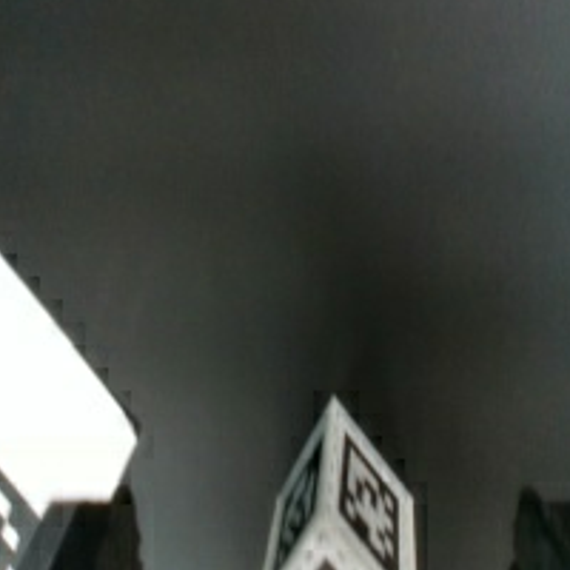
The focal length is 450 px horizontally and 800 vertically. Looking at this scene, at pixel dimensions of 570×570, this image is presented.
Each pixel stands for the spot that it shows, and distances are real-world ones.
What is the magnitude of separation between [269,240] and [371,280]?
2.9 cm

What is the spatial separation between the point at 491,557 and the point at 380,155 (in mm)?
81

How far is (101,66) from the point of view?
0.124 meters

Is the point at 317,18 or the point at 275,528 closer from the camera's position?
the point at 317,18

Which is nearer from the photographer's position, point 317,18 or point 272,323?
point 317,18

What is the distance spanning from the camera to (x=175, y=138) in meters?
0.125

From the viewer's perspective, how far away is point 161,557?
16.5 cm

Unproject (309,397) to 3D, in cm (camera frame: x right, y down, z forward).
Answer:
(0.7, 1.9, 13.7)

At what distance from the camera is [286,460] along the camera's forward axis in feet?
0.472

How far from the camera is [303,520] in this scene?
11.6 cm

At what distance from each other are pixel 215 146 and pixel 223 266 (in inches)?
0.79

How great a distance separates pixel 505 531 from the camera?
13.5cm

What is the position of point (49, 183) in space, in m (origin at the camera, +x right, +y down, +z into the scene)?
(-0.070, -0.017, 0.136)

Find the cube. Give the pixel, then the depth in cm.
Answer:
[346,517], 11.2 cm

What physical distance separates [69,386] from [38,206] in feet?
0.117

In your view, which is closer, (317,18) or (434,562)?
(317,18)

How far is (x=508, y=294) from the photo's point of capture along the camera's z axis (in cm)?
11.8

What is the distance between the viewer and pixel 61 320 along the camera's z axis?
14.7 cm
